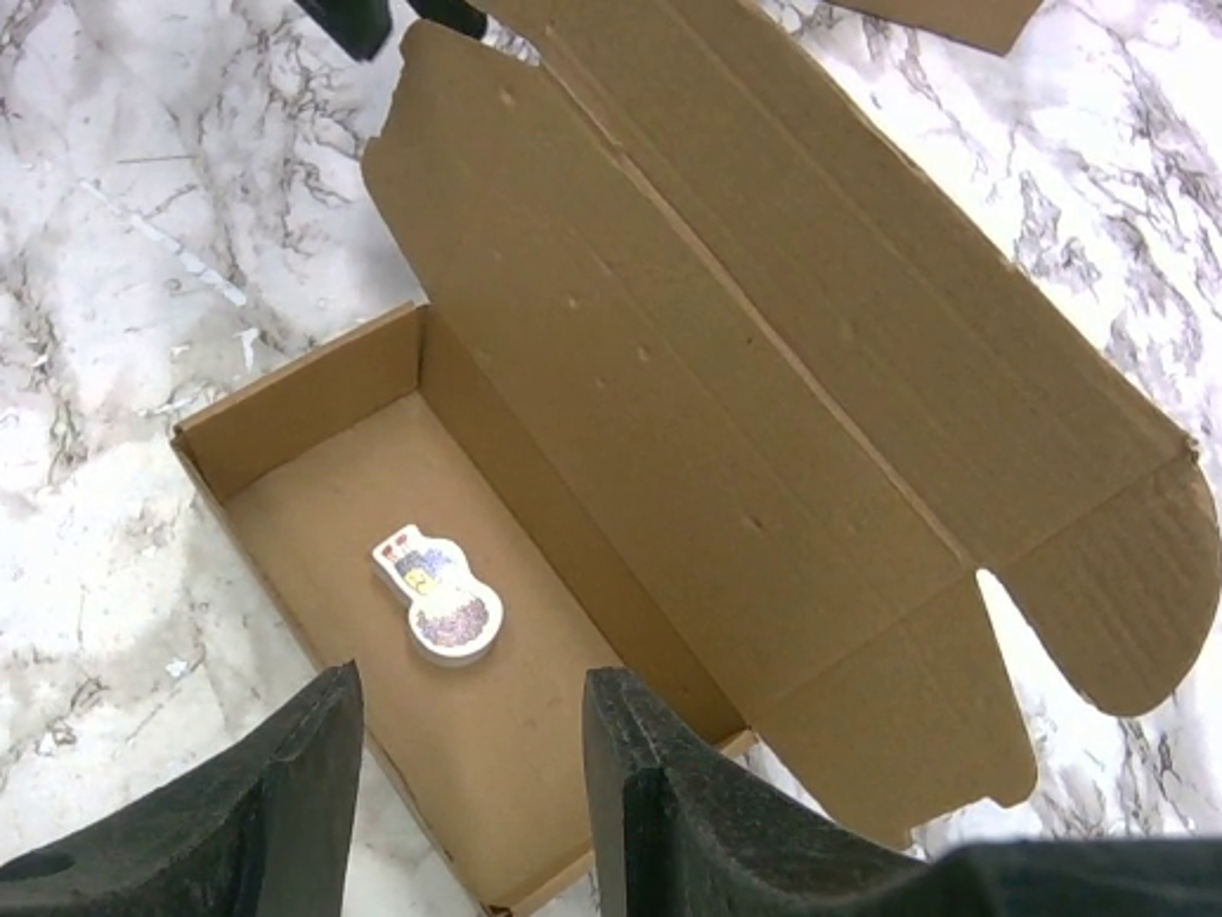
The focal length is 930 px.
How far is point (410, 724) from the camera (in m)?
0.313
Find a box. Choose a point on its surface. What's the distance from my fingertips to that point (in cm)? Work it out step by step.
Where the fingertips would meet: pixel (472, 683), depth ≈ 14.9 cm
Box: pixel (729, 400), depth ≈ 23.6 cm
Forward = object depth - fingertip depth = 23.6 - 14.9 = 8.7 cm
Right of the fingertips ≈ 6.1 cm
Down from the fingertips ≈ -6.1 cm
Distance = √(forward² + right² + down²) = √(8.7² + 6.1² + (-6.1)²) = 12.3 cm
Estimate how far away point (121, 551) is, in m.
0.325
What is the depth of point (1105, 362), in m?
0.169
